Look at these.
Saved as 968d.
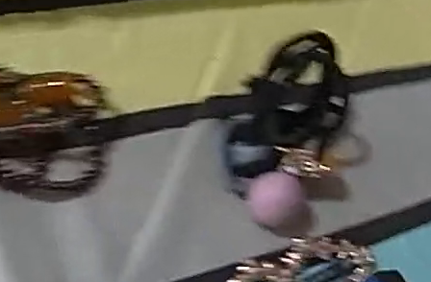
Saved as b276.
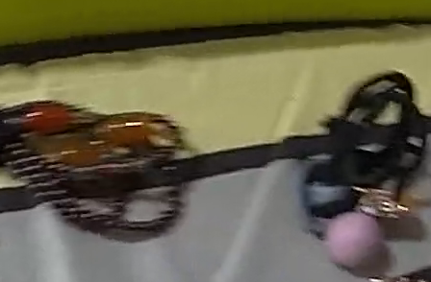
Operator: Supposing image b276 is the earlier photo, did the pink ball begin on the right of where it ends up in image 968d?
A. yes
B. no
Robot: A
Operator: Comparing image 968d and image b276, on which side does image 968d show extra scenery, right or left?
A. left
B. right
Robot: B
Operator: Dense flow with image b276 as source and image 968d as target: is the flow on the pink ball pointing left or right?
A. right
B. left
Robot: B
